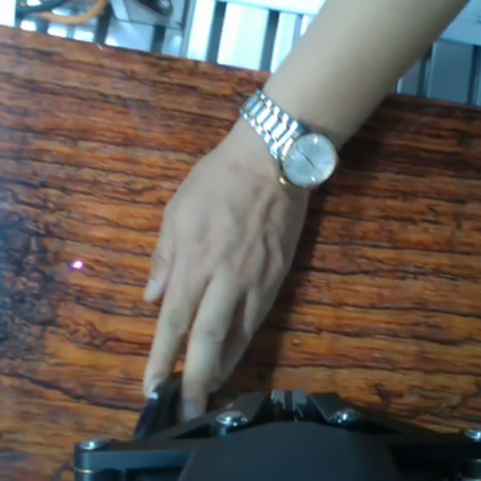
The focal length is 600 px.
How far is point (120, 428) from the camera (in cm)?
40.3
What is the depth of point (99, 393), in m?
0.404
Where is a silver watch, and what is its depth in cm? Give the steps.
Position in the image: (302, 148)
Opposite edges: (242, 116), (329, 176)
Size in the image = √((329 − 242)² + (176 − 116)²) = 106 px
Actual size ≈ 6.5 cm
Depth = focal length × actual size ÷ size in the image = 600 × 6.5 ÷ 106 = 36.8 cm
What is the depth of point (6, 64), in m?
0.423
